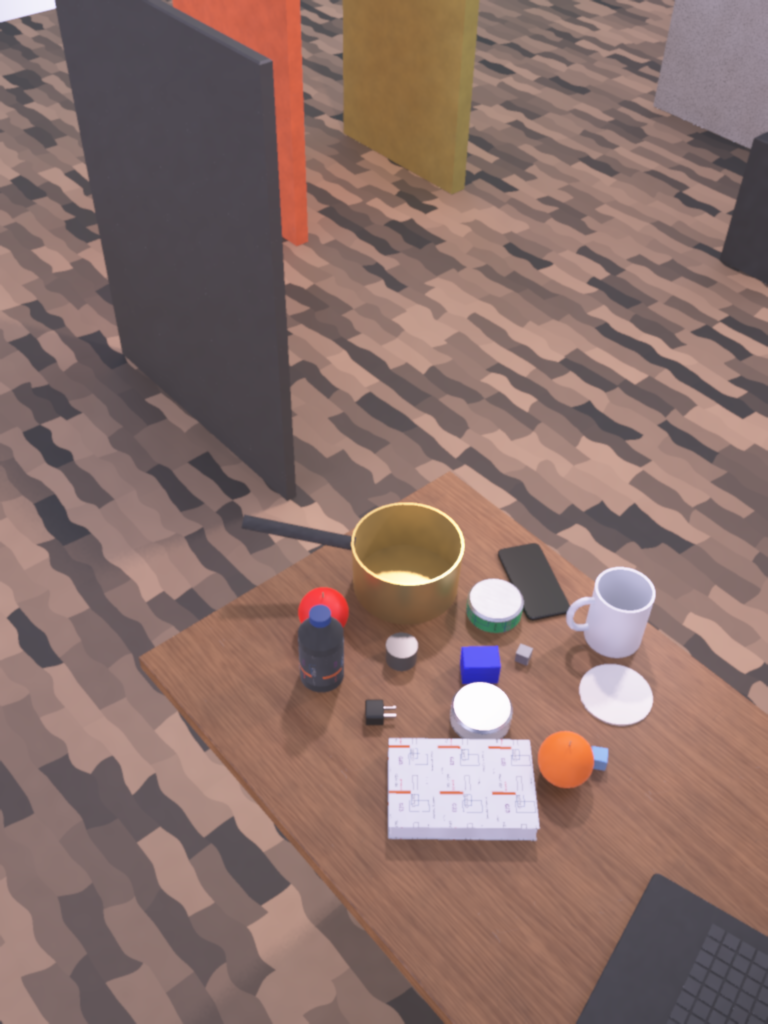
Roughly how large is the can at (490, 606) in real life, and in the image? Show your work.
True size ≈ 8.4 cm
Edges: (466, 606), (522, 606)
Size in pixels = 522 − 466 = 56 px
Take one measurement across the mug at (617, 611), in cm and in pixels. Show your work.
True size ≈ 13.1 cm
Edges: (588, 643), (648, 579)
Size in pixels = √((648 − 588)² + (643 − 579)²) = 88 px
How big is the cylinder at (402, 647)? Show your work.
True size ≈ 5.4 cm
Edges: (402, 633), (402, 670)
Size in pixels = 670 − 633 = 37 px
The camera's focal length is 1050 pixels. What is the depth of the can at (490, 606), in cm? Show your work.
Distance = focal length × true size ÷ size in pixels = 1050 × 8.4 ÷ 56 = 157.5 cm
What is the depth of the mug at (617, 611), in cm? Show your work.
Distance = focal length × true size ÷ size in pixels = 1050 × 13.1 ÷ 88 = 156.3 cm
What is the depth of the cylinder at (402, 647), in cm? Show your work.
Distance = focal length × true size ÷ size in pixels = 1050 × 5.4 ÷ 37 = 153.2 cm
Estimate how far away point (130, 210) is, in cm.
268.3
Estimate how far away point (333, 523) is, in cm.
271.9
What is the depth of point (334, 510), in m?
2.75
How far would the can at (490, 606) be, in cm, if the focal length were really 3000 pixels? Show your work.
Distance = focal length × true size ÷ size in pixels = 3000 × 8.4 ÷ 56 = 450.0 cm
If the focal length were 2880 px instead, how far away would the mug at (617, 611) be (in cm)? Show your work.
Distance = focal length × true size ÷ size in pixels = 2880 × 13.1 ÷ 88 = 428.7 cm
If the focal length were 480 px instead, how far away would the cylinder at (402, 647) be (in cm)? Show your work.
Distance = focal length × true size ÷ size in pixels = 480 × 5.4 ÷ 37 = 70.1 cm
